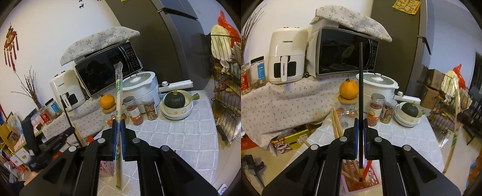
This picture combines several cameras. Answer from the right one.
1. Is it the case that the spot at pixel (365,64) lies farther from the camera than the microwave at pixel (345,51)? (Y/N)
Y.
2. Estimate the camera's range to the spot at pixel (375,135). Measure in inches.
Around 3.3 inches.
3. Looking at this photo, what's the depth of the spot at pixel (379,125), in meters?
Around 0.436 meters.
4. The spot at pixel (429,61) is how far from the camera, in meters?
Around 1.002 meters.
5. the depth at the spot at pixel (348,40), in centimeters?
Around 44.0 centimeters.
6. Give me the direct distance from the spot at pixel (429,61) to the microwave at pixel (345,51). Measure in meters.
Around 1.242 meters.
